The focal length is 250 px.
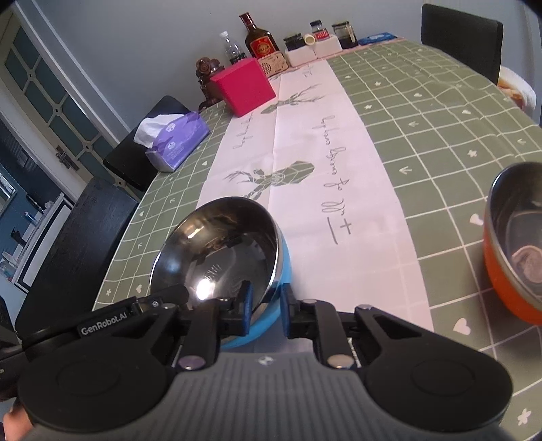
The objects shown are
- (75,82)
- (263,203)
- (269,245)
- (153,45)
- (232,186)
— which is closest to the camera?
(269,245)

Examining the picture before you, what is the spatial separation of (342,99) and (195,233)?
1.310ft

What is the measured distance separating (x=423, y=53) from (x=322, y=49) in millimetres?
348

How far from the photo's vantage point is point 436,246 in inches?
7.65

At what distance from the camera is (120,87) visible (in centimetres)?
89.4

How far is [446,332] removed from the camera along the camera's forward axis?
14.7cm

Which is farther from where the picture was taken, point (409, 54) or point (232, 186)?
point (409, 54)

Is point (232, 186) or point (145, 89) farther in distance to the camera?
point (145, 89)

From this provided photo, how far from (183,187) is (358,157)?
0.338 m

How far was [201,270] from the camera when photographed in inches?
8.72

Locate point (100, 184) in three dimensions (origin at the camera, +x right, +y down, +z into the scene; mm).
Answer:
(-406, -107, 515)

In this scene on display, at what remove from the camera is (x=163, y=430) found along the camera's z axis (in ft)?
0.108

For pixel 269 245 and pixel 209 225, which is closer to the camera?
pixel 269 245

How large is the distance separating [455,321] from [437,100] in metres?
0.360

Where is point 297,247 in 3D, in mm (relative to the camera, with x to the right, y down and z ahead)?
(32, 20, 269)

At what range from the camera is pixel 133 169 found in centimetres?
61.8

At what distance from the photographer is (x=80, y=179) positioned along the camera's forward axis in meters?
1.555

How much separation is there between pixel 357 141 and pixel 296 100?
0.842 ft

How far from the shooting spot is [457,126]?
0.263m

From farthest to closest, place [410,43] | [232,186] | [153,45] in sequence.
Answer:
[153,45] → [410,43] → [232,186]

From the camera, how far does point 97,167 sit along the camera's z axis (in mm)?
1470

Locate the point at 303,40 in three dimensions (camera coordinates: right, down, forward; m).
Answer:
(0.121, -0.630, 0.679)

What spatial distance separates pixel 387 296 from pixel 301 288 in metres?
0.082
